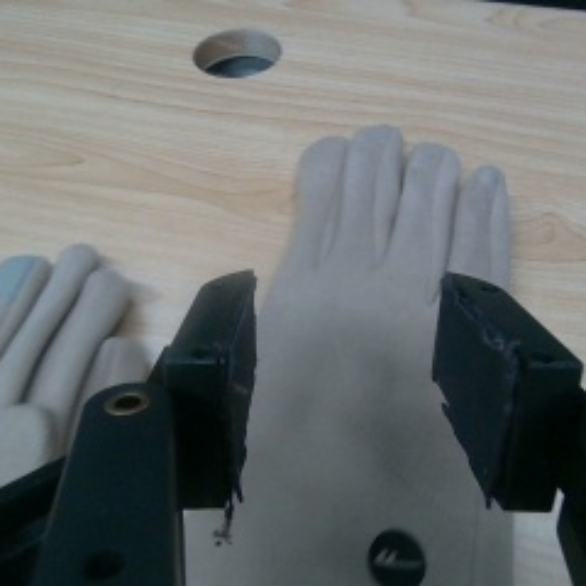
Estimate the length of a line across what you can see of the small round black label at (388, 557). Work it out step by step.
True size ≈ 1.4 cm
Opposite edges: (369, 557), (423, 557)
Apparent size = 423 - 369 = 54 px
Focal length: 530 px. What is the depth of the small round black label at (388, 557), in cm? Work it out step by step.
Depth = focal length × true size / apparent size = 530 × 1.4 / 54 = 13.7 cm
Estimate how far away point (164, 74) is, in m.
0.287
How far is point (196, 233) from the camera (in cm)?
21.9
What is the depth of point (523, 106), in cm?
26.0
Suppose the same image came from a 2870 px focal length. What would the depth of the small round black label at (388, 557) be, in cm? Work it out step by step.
Depth = focal length × true size / apparent size = 2870 × 1.4 / 54 = 74.4 cm
